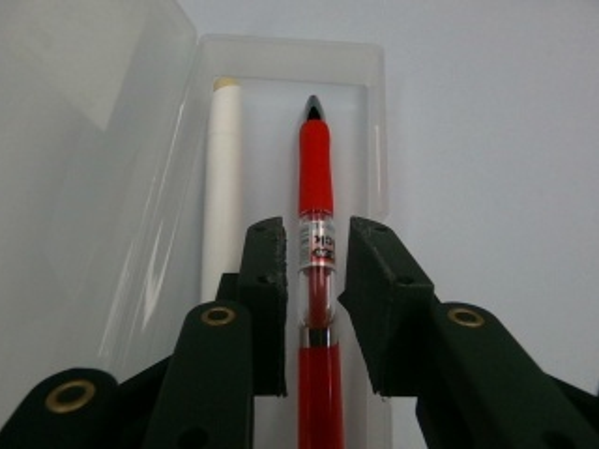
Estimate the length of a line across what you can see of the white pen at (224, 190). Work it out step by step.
True span: about 1.2 cm
Edges: (204, 189), (240, 191)
Apparent span = sqrt((240 - 204)^2 + (191 - 189)^2) = 36 px
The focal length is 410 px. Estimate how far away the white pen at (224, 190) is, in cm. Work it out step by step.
Distance = focal length * true span / apparent span = 410 * 1.2 / 36 = 13.7 cm
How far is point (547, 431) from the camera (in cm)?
4.7
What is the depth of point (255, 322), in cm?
7.6
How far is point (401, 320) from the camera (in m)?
0.074
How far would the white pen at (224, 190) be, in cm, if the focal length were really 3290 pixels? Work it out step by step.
Distance = focal length * true span / apparent span = 3290 * 1.2 / 36 = 109.7 cm
